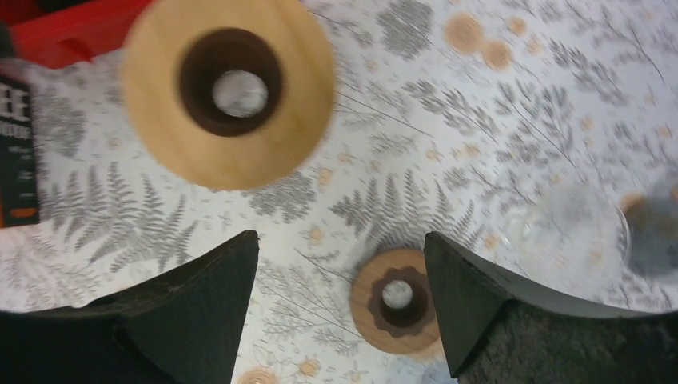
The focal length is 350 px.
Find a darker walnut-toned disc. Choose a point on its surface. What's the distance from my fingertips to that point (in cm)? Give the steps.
Where the fingertips would meet: pixel (340, 238), depth ≈ 14.9 cm
Darker walnut-toned disc: pixel (399, 330), depth ≈ 32.0 cm
Forward = object depth − fingertip depth = 32.0 − 14.9 = 17.1 cm
Right of the fingertips ≈ 5.4 cm
Down from the fingertips ≈ 10.6 cm
Distance = √(forward² + right² + down²) = √(17.1² + 5.4² + 10.6²) = 20.8 cm
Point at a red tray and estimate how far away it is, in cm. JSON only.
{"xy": [60, 38], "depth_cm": 25.4}
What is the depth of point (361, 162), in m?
0.344
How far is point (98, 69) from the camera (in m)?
0.325
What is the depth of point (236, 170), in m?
0.194
